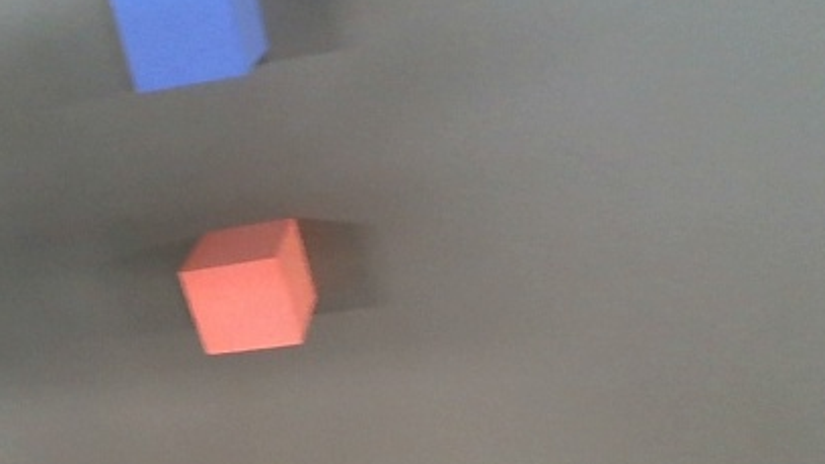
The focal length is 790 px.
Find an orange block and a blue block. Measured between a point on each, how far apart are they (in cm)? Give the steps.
Orange block: at (248, 280), depth ≈ 46.6 cm
Blue block: at (189, 19), depth ≈ 38.8 cm
Gap in the image plane ≈ 12.7 cm
Depth gap = 46.6 - 38.8 = 7.8 cm
Distance = sqrt(gap in the image plane^2 + depth gap^2) = sqrt(12.7^2 + 7.8^2) = 14.9 cm
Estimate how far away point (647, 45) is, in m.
0.417
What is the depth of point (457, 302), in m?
0.519
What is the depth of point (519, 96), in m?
0.442
